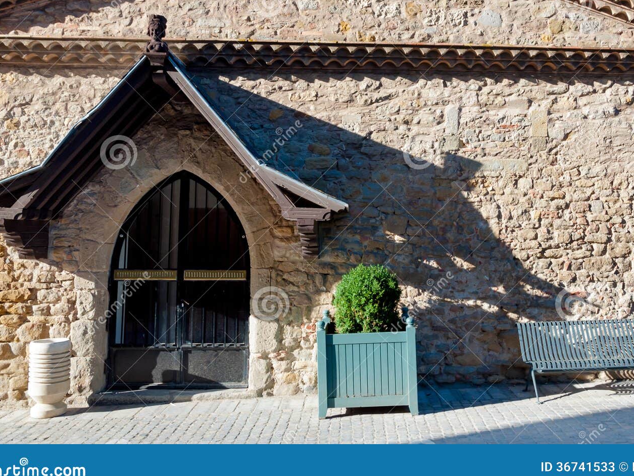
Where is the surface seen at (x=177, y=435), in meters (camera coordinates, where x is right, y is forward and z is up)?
(-1.20, 4.58, -1.70)

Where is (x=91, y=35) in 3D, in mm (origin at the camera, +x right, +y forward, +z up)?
(-2689, 6456, 2420)

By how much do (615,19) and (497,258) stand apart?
330 cm

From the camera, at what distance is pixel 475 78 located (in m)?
6.23

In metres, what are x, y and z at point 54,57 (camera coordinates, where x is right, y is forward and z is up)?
(-3.01, 6.21, 2.07)

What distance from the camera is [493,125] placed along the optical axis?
6169 millimetres

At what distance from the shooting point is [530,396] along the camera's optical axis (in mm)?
5439

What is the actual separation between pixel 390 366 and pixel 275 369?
146cm

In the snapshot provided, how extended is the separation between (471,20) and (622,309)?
3.89 m

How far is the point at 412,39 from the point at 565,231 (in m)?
2.94

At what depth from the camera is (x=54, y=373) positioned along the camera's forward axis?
5318 mm

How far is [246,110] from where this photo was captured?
6275mm

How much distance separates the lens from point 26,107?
6263mm

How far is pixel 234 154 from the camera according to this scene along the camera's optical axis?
563cm

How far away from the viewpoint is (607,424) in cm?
446

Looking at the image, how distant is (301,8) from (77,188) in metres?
3.37

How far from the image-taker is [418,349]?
5942 millimetres

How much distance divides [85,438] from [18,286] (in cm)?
225
